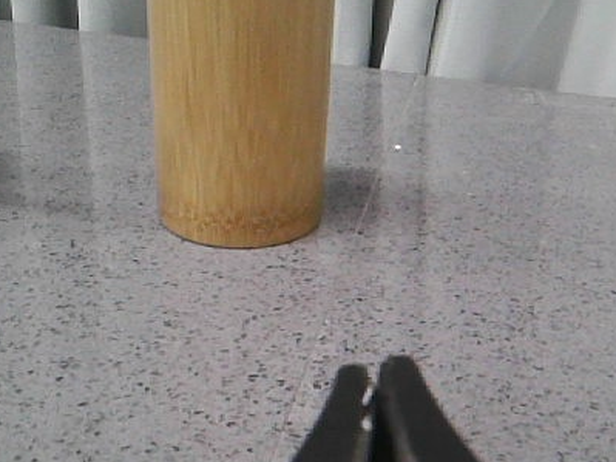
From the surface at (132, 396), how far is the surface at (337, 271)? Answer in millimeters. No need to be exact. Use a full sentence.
As the crow flies, the surface at (132, 396) to the surface at (337, 271) is 112 mm.
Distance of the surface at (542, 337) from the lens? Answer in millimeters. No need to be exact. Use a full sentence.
Measured from the camera, the surface at (542, 337) is 297 mm away.
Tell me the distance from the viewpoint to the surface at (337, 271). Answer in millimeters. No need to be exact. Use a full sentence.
The picture puts the surface at (337, 271) at a depth of 335 mm.
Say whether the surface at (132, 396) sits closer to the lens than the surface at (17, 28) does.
Yes.
